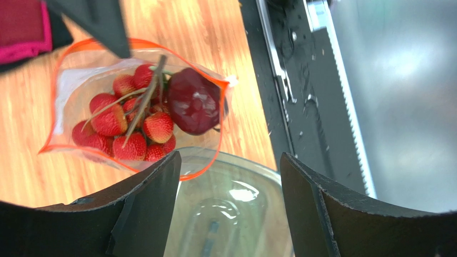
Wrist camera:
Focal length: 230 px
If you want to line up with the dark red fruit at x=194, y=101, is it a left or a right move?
Should be left.
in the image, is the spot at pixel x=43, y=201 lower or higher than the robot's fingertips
The spot at pixel x=43, y=201 is lower in the image.
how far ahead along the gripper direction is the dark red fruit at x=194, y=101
I'd say 119mm.
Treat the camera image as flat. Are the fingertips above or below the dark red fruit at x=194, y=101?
The fingertips appear below the dark red fruit at x=194, y=101 in the camera image.
